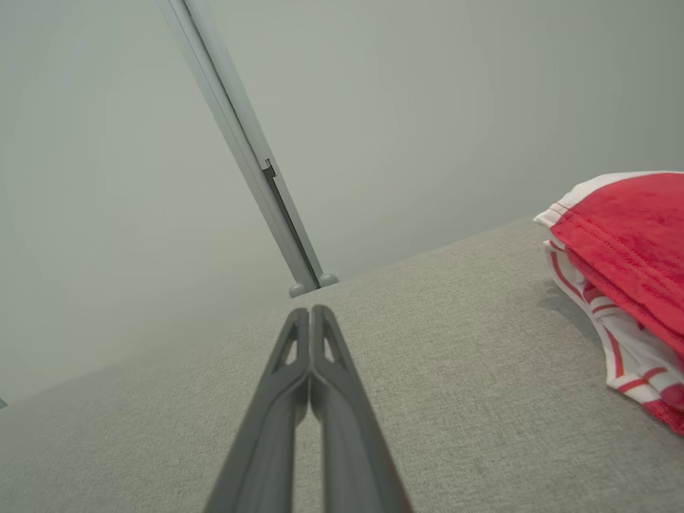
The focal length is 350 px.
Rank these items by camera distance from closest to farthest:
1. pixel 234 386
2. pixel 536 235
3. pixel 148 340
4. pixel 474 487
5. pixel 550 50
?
pixel 474 487 → pixel 234 386 → pixel 536 235 → pixel 550 50 → pixel 148 340

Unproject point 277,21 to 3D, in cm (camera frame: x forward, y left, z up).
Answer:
(59.4, 10.7, 38.4)

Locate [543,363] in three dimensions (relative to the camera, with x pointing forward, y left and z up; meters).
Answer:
(0.221, -0.122, -0.065)

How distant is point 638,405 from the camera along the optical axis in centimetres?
18.1

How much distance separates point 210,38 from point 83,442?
24.51 inches

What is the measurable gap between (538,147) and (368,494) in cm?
77.3

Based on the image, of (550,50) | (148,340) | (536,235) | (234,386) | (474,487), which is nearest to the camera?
(474,487)

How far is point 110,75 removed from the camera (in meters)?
0.600

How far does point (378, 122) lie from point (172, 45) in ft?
1.242

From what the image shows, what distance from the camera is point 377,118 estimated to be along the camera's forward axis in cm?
66.3

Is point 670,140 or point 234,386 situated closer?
point 234,386

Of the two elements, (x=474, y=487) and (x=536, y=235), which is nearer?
(x=474, y=487)

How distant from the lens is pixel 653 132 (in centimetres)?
69.7

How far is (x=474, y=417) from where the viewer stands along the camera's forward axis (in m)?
0.202

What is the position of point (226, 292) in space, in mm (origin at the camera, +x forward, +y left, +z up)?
(786, 266, -83)

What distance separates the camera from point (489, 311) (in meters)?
0.283

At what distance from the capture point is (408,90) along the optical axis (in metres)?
0.649

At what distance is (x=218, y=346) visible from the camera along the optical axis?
385mm

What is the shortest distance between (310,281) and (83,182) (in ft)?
1.671

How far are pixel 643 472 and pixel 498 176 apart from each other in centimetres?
63.4

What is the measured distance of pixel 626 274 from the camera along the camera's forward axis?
0.651 feet

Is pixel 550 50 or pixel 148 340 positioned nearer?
pixel 550 50

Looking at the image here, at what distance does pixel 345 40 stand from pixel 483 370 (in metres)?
0.582
